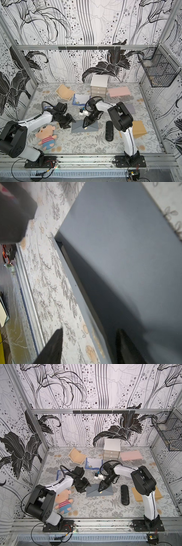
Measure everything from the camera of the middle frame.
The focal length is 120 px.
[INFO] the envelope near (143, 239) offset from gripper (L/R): right: 0.03 m
